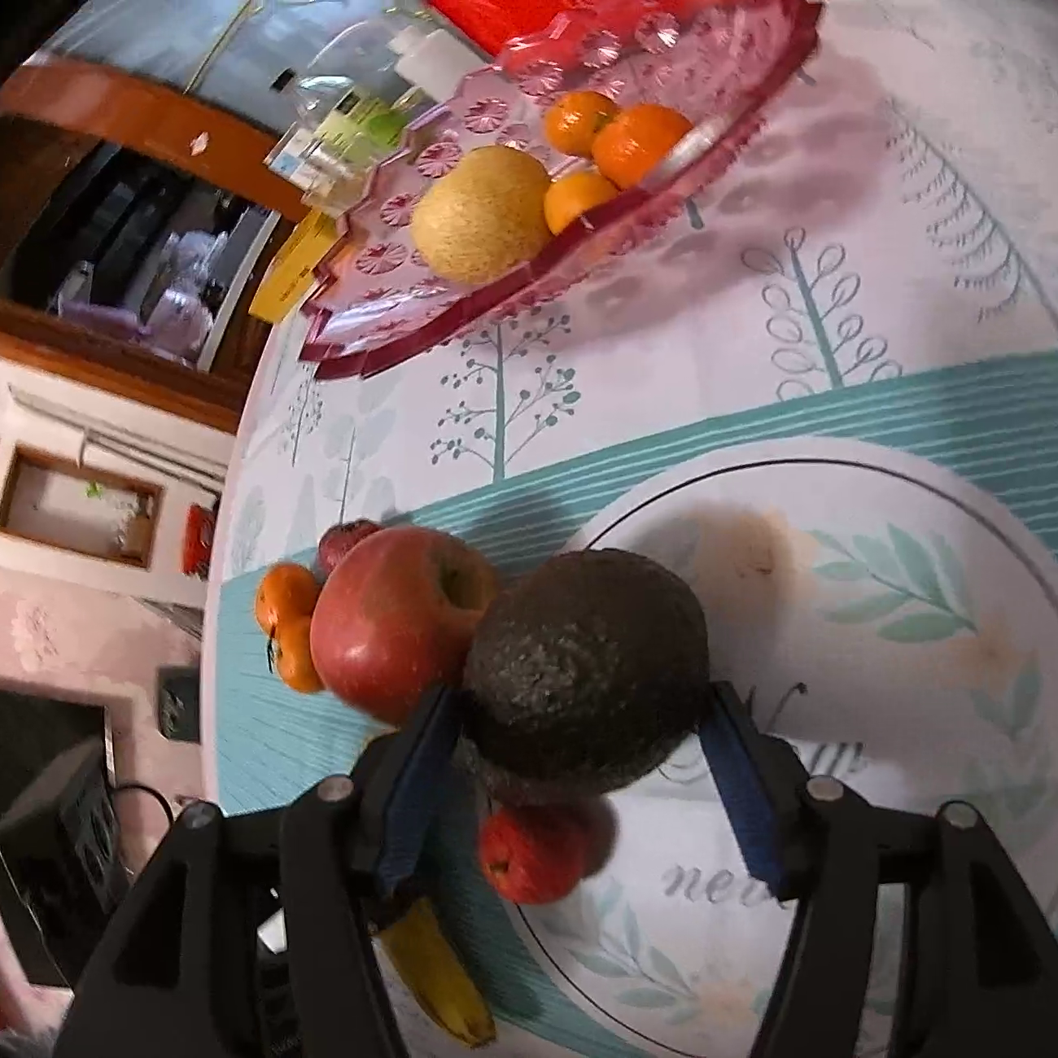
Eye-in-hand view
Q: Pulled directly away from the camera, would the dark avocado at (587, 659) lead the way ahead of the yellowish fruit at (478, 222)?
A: no
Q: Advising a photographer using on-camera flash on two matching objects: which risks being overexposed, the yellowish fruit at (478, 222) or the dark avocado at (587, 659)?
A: the dark avocado
